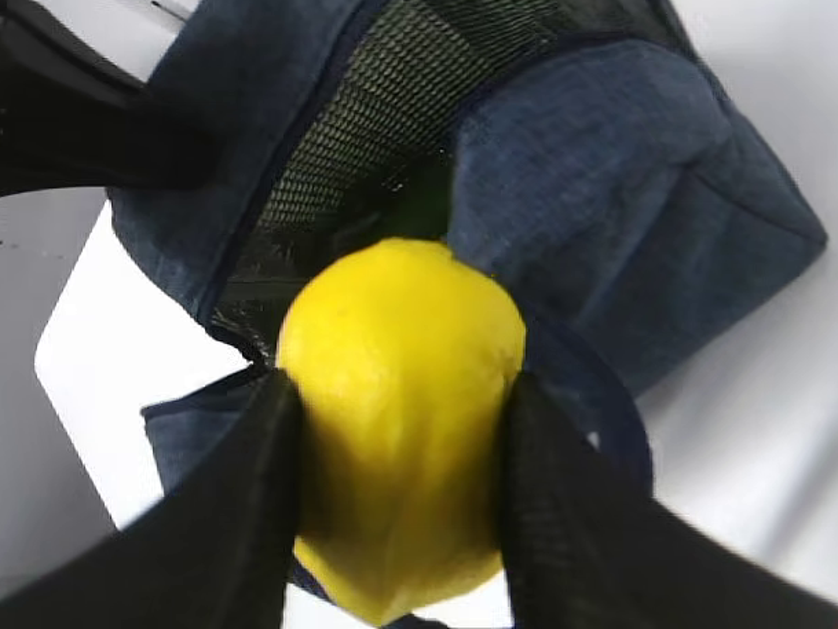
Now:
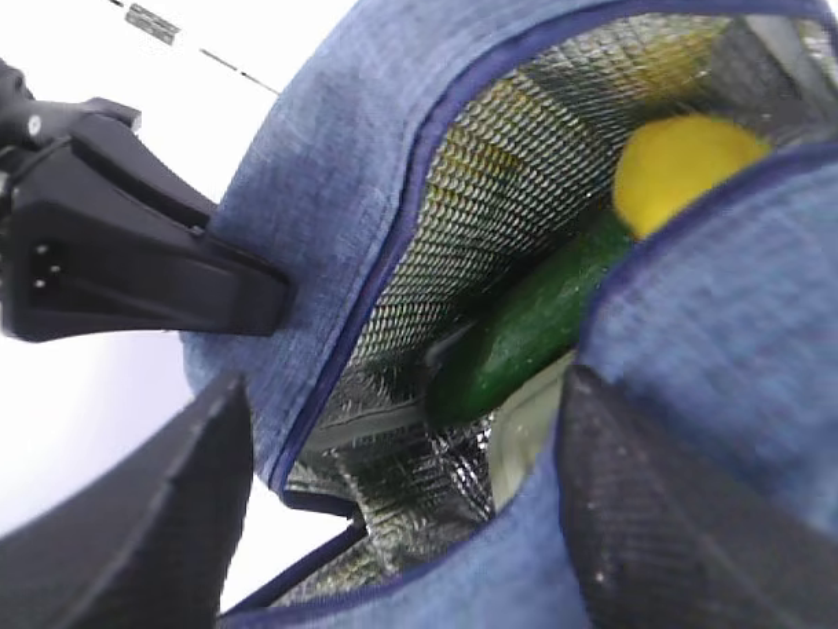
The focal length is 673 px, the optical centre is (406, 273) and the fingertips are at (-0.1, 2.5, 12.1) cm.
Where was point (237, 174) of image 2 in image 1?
[170, 51]
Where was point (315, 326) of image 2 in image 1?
[235, 183]
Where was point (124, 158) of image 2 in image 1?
[54, 32]
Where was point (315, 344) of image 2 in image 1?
[235, 199]
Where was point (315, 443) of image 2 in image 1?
[230, 293]
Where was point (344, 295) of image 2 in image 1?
[261, 156]
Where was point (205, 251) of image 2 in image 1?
[139, 111]
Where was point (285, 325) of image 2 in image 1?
[209, 182]
